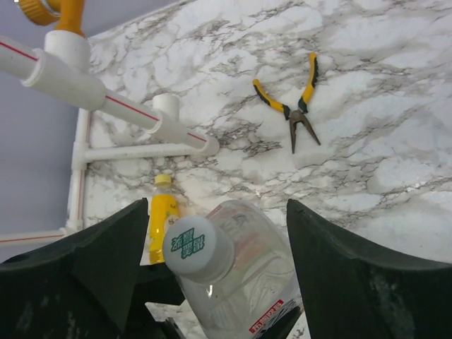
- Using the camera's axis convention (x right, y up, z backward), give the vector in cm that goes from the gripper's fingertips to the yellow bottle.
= (-10.8, -4.1, -34.5)
